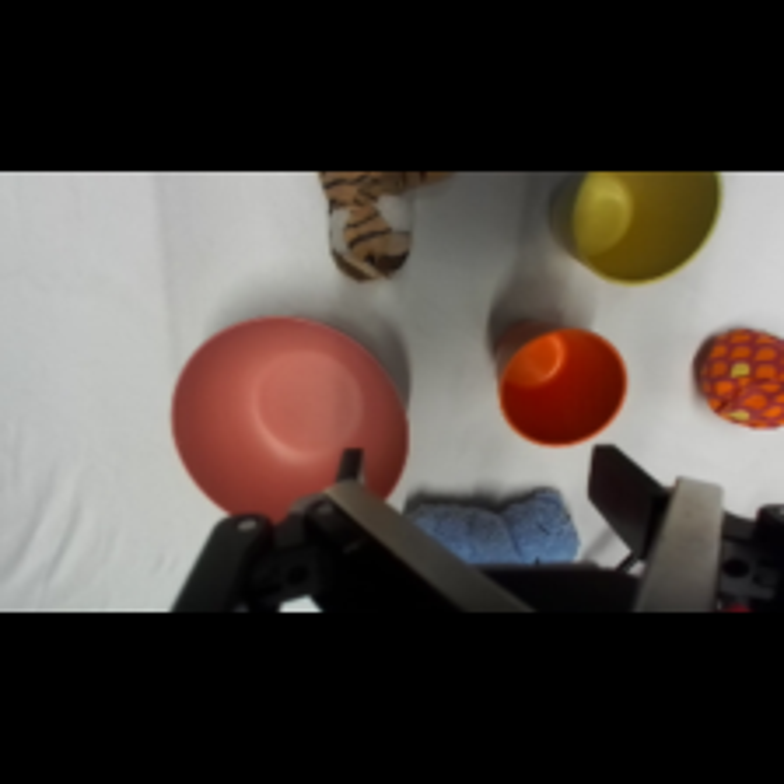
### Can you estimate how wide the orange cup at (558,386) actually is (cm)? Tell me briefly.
The span of the orange cup at (558,386) from edge to edge is 9.0cm.

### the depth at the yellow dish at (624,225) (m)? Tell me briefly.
The distance from the camera to the yellow dish at (624,225) is 0.295m.

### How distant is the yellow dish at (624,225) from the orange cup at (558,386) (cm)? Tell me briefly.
From the orange cup at (558,386) to the yellow dish at (624,225) it is 12.1cm.

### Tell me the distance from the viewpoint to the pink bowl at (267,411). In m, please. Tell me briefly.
The pink bowl at (267,411) appears at a camera distance of 0.356m.

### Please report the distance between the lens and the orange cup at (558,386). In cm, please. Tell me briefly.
In this image, the depth of the orange cup at (558,386) is roughly 32.5cm.

